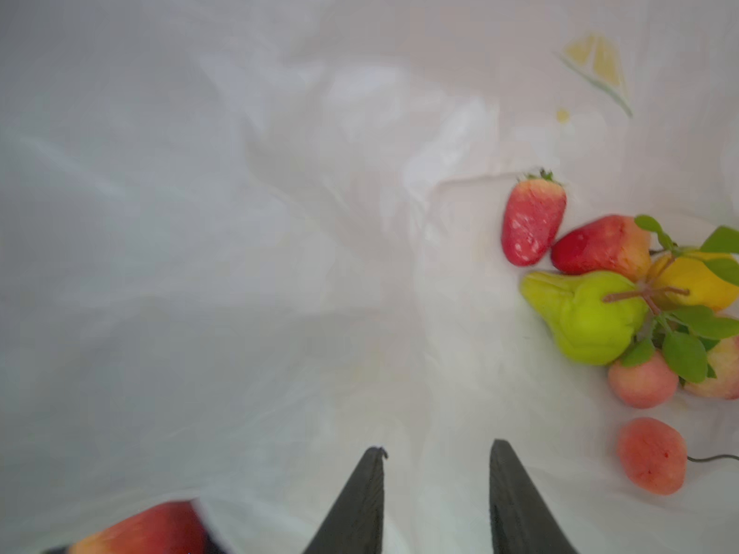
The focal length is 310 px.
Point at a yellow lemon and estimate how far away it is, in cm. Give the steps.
Location: (687, 273)
Opposite edges: (691, 305), (696, 259)
Size in pixels = sqrt((696 - 691)**2 + (305 - 259)**2) = 46 px
Actual size ~ 3.2 cm
Distance from the camera = focal length * actual size / size in pixels = 310 * 3.2 / 46 = 21.6 cm
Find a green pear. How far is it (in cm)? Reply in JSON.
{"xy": [593, 326], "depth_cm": 22.0}
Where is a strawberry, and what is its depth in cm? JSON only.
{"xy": [537, 201], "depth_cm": 27.9}
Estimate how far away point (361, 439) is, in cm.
23.1
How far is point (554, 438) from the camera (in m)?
0.227
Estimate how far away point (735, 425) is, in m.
0.224
